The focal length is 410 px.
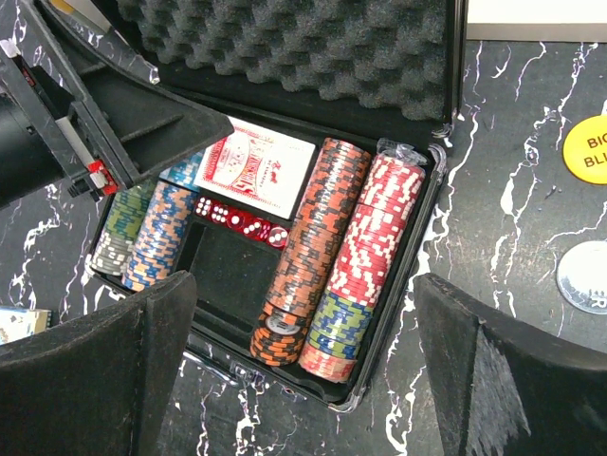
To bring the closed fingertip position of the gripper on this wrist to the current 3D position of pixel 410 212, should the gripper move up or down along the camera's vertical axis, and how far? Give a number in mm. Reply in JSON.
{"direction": "up", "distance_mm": 30}

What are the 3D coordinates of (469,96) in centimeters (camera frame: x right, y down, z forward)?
(13.2, -10.4, 31.9)

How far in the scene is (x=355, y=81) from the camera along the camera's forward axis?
0.295 metres

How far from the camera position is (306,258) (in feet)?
1.006

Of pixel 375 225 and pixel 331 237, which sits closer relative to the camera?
pixel 375 225

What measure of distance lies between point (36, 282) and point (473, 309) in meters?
0.526

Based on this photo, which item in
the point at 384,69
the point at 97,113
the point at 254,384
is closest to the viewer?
the point at 97,113

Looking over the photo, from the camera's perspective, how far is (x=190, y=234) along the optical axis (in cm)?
38.0

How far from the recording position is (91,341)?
86mm

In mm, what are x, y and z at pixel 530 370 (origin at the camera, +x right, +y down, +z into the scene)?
(38, 24, 66)

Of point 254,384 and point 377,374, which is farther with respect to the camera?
point 254,384

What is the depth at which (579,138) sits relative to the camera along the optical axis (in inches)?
11.06

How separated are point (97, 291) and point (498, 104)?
429 millimetres

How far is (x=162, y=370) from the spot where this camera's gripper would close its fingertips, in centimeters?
5.4

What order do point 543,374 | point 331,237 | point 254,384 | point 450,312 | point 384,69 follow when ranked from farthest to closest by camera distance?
point 254,384
point 331,237
point 384,69
point 450,312
point 543,374

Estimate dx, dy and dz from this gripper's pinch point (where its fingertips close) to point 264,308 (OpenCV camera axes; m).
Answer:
(-0.030, 0.042, 0.169)

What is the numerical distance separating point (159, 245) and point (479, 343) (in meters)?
0.326

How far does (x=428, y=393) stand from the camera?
0.991 feet

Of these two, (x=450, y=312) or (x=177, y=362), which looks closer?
(x=450, y=312)

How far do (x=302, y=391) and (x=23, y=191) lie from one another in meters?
0.225

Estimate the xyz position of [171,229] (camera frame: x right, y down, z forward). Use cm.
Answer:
(-11.7, 0.1, 37.1)

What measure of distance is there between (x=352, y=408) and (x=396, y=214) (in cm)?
14.3

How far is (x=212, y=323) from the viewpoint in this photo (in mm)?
354

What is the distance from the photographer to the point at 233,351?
33.4 cm

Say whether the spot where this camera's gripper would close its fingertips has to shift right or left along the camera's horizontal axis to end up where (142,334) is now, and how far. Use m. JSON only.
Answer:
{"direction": "left", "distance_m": 0.042}

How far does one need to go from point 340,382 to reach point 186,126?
206 millimetres

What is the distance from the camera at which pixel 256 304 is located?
36.1 cm
